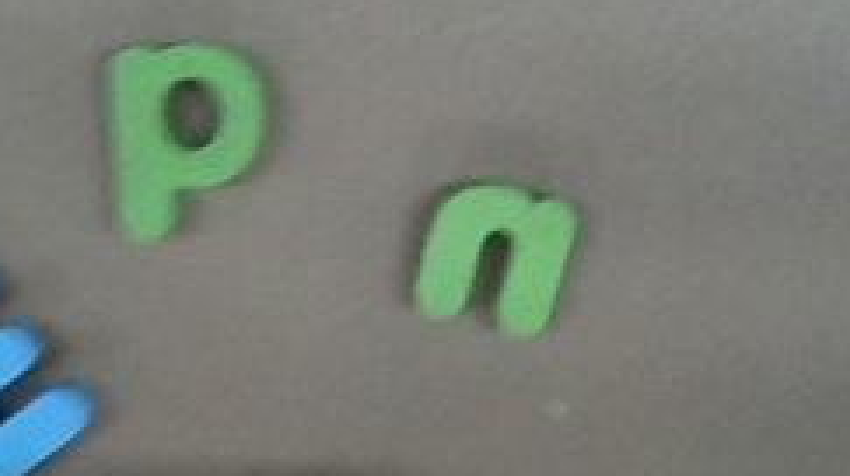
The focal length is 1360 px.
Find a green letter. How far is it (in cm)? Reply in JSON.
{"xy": [159, 169], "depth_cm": 22.4}
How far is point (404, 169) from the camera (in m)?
0.233
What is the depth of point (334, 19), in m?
0.227
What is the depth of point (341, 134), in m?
0.231
